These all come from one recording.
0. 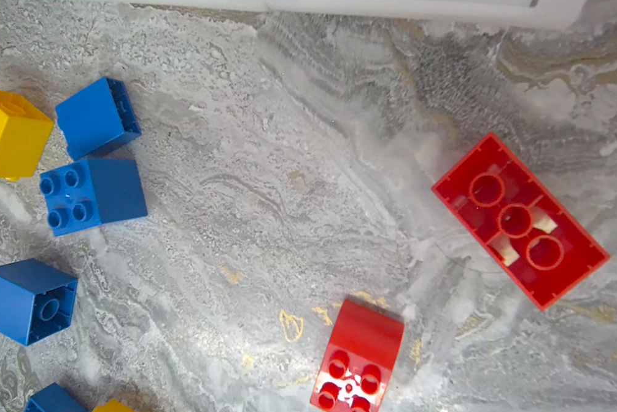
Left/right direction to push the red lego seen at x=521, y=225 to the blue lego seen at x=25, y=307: left.
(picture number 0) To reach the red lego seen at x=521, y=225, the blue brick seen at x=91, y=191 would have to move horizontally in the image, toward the right.
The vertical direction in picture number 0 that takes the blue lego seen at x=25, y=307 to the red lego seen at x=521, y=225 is up.
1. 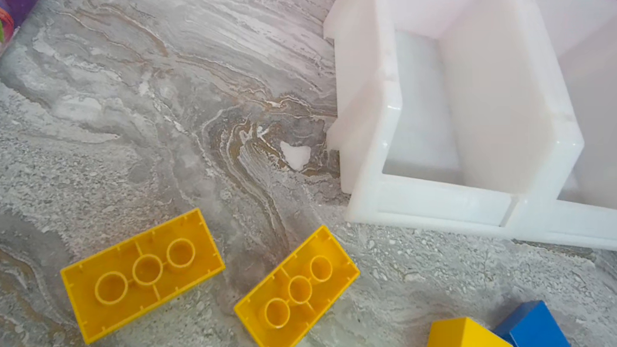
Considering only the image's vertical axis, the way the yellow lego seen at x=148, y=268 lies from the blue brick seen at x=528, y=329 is up.
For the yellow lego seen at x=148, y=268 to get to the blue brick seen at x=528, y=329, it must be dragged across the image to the right.
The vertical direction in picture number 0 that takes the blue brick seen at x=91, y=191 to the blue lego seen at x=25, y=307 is down.
